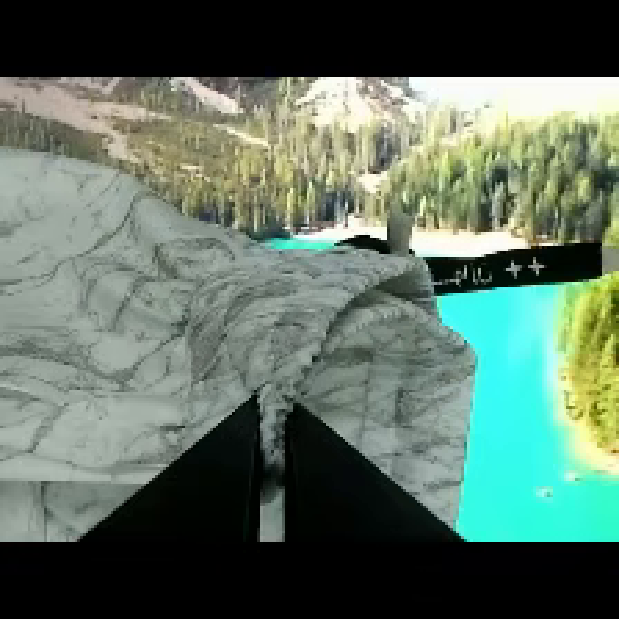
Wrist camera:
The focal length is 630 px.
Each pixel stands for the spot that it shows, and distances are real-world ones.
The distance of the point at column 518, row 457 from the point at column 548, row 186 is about 15 centimeters.
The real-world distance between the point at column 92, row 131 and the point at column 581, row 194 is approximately 31 centimeters.
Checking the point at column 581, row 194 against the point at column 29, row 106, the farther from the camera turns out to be the point at column 29, row 106.
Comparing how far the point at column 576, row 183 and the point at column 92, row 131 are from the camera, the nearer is the point at column 576, row 183.
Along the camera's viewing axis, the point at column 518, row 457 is 36 centimeters out.
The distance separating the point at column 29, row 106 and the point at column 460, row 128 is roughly 30 centimeters.
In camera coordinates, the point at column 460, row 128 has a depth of 36 centimeters.
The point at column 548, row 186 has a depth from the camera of 35 centimeters.
